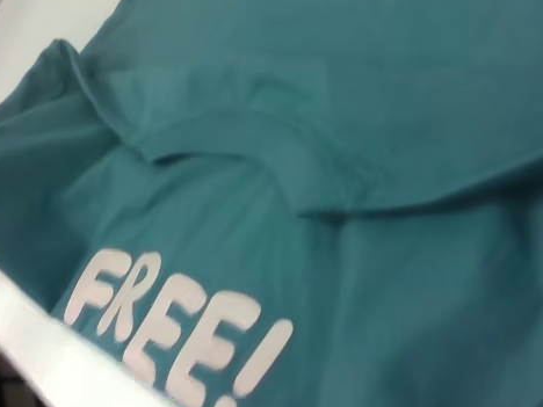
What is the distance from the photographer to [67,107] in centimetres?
48.3

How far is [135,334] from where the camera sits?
358 mm

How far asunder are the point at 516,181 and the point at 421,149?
0.160 ft

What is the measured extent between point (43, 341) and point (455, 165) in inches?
10.98

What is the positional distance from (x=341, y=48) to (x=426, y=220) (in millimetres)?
126

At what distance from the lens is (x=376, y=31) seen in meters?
0.345

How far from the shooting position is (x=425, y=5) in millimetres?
330

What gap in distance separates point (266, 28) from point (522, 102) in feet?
0.626

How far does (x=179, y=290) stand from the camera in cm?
34.7

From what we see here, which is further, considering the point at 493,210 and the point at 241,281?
the point at 241,281

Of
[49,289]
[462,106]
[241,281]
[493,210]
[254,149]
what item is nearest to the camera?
[493,210]

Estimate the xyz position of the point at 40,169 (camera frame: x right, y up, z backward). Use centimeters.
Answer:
(-14.8, 2.2, -44.7)

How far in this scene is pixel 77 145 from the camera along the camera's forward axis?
460 mm

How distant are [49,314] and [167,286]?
110 millimetres

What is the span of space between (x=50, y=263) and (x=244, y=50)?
0.176 metres

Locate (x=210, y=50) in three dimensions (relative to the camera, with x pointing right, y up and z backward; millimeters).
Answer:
(-39, 98, -448)

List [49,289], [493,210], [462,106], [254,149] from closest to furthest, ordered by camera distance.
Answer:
[493,210], [462,106], [254,149], [49,289]

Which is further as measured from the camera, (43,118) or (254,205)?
(43,118)

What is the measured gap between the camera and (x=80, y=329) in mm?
396

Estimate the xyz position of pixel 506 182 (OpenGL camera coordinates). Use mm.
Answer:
(82, 7, -251)

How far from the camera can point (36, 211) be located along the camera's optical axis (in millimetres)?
442

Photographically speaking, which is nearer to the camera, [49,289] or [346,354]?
[346,354]

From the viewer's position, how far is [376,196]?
28.9 cm
